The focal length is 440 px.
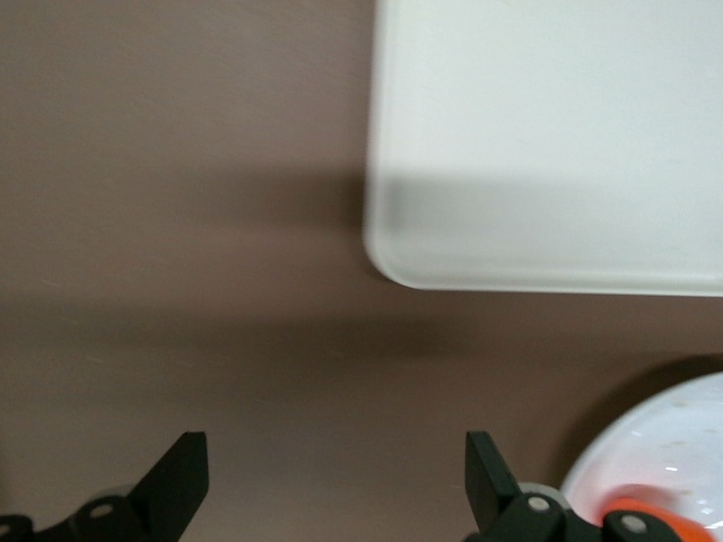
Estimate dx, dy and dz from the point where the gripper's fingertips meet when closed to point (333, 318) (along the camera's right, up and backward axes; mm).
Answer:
(-10, 34, -122)

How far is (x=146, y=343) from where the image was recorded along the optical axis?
282 mm

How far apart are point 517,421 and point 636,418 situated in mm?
83

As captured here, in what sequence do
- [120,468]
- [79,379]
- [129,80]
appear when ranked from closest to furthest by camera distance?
[129,80]
[79,379]
[120,468]

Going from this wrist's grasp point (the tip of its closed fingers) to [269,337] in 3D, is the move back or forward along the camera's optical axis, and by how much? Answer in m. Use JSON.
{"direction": "forward", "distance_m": 0.123}

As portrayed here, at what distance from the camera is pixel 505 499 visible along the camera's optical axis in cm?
11.2

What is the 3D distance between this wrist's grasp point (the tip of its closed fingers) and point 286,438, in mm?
167

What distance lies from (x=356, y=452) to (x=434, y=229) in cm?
17.5

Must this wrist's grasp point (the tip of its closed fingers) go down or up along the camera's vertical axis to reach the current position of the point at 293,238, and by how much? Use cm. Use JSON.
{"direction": "up", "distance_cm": 8.5}

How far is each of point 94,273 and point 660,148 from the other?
35.2cm

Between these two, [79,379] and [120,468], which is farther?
[120,468]

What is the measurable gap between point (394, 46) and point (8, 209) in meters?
0.236

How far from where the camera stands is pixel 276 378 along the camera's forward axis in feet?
0.976

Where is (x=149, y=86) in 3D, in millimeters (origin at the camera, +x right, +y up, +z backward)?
(-115, 102, -233)

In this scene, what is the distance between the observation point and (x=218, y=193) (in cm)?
25.4

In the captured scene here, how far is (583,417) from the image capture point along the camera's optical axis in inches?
12.89

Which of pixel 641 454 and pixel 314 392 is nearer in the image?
pixel 314 392

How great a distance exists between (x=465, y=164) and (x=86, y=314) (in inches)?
9.89

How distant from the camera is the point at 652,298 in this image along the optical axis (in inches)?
11.73

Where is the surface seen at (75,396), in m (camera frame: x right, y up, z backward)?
(-0.195, -0.081, -0.291)

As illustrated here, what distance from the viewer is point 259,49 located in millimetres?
231

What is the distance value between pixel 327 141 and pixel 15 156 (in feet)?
0.563

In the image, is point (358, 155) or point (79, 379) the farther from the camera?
point (79, 379)

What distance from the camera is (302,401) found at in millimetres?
305

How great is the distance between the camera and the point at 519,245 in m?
0.276

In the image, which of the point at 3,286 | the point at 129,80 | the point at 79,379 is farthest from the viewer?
the point at 79,379

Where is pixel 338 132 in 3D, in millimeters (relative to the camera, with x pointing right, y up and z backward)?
(-15, 81, -248)
